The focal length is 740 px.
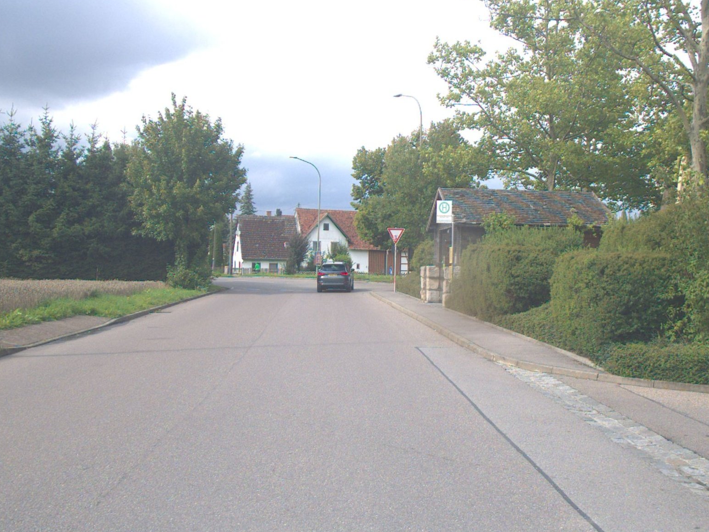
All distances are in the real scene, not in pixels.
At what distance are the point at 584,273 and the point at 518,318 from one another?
399 cm

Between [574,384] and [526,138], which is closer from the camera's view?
[574,384]

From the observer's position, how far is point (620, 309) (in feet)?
32.7

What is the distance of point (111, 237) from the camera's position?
40.9m

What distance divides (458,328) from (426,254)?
525 inches

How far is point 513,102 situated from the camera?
29.1 metres

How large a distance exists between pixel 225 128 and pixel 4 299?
25114 millimetres

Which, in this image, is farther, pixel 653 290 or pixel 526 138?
pixel 526 138

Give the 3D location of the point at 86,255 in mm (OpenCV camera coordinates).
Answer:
(-14663, -544, 40961)

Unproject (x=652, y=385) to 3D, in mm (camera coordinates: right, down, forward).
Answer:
(3751, 1431, 9213)

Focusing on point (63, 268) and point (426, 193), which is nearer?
point (426, 193)

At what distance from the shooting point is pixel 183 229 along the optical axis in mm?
37048

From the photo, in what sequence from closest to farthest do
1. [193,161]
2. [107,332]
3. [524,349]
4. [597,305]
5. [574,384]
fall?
1. [574,384]
2. [597,305]
3. [524,349]
4. [107,332]
5. [193,161]

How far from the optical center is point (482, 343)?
44.2ft

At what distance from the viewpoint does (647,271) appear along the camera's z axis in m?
10.0

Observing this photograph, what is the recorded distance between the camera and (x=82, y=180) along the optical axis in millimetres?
41527

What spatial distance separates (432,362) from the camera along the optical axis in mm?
11734

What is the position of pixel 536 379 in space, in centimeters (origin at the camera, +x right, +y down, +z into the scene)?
(249, 149, 1009)

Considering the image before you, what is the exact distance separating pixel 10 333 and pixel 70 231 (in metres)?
26.3

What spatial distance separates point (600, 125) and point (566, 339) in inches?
867

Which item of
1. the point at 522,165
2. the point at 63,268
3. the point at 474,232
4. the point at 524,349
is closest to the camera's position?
the point at 524,349

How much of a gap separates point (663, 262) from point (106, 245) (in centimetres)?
3568

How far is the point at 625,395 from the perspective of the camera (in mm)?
8659
